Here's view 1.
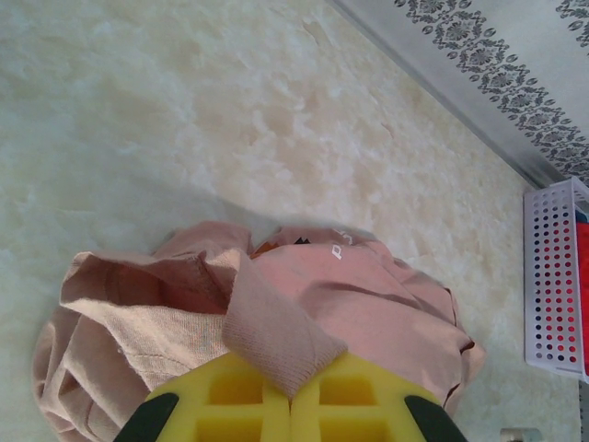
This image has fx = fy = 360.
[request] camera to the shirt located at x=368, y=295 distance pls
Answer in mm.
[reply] Approx. 360mm
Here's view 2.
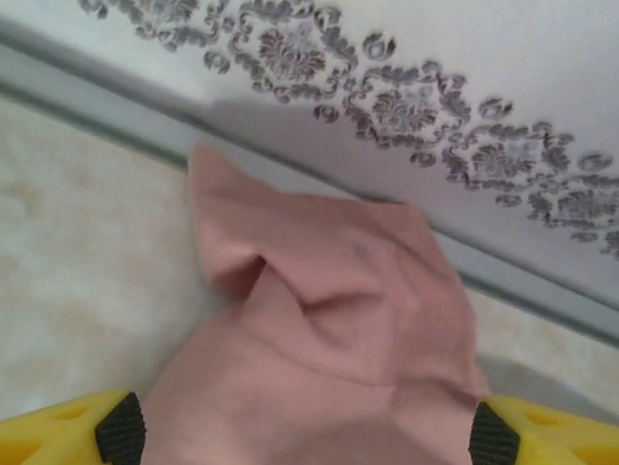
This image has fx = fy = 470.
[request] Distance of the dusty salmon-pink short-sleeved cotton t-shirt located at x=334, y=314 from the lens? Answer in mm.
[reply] Approx. 235mm
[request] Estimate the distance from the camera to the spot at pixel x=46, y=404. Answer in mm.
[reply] Approx. 203mm
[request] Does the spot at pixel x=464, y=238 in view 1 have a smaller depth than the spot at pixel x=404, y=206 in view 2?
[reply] No
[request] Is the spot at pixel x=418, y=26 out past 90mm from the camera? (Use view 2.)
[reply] Yes
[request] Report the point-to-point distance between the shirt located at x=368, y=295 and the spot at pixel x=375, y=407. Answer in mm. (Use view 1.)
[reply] Approx. 309mm
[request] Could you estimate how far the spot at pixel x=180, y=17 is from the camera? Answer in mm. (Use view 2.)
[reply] Approx. 202mm
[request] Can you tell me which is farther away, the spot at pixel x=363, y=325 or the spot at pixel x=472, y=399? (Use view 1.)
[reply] The spot at pixel x=472, y=399
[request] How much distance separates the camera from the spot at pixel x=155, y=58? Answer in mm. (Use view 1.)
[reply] Approx. 322mm
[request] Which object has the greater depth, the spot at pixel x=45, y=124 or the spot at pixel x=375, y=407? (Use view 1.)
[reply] The spot at pixel x=45, y=124
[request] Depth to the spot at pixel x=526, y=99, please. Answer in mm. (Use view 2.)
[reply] Approx. 195mm
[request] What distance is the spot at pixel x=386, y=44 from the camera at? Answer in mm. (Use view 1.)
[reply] Approx. 525mm
